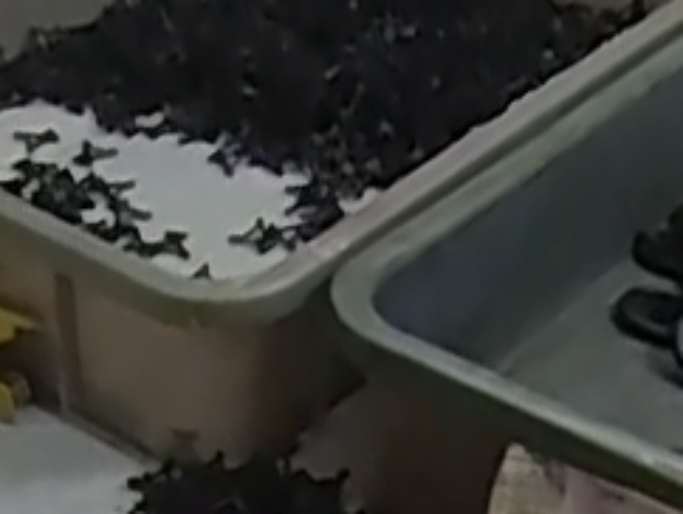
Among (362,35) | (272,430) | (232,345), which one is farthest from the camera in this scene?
(362,35)

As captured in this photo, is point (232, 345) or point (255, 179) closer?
point (232, 345)

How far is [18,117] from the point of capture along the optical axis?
85.7 cm

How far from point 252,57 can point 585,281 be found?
274 millimetres

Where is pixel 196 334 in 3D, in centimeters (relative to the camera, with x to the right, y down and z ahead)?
(-5.2, 2.8, 55.5)

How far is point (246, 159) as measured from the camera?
2.684 feet

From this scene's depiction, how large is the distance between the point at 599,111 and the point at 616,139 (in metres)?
0.019

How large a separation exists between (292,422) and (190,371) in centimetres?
8.1

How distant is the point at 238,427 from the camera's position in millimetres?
603

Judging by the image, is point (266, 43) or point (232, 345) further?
point (266, 43)

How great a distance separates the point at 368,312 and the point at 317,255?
4.1cm

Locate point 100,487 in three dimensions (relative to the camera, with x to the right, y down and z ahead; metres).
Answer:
(-0.094, 0.090, 0.604)

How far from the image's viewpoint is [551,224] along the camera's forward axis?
2.237 feet

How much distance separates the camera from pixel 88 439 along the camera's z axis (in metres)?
0.633

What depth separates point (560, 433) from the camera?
50.2 cm

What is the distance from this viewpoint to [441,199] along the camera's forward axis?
615 mm

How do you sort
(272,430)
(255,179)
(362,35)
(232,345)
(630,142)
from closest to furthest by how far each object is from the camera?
(232,345) < (272,430) < (630,142) < (255,179) < (362,35)

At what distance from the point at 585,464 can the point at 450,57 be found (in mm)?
459

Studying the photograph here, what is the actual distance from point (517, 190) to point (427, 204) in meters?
0.046

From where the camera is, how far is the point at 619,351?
697 mm

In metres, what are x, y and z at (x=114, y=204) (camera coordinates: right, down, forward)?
(-0.114, -0.026, 0.780)

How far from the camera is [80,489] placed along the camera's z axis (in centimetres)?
60.2
